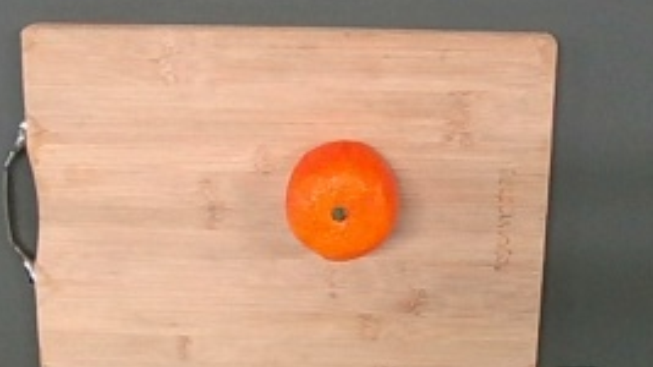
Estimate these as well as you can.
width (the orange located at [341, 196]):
0.064 m
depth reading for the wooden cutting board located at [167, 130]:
0.603 m
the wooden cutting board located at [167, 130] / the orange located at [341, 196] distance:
0.128 m
